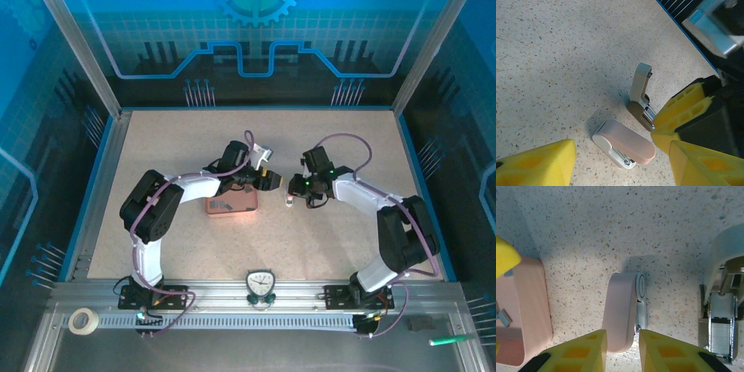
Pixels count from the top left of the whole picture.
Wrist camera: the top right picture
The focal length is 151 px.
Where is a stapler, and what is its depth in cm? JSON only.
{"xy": [623, 144], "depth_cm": 15.9}
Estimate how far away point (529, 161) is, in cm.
7.0
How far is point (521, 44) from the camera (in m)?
0.182
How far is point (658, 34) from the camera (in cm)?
39.3
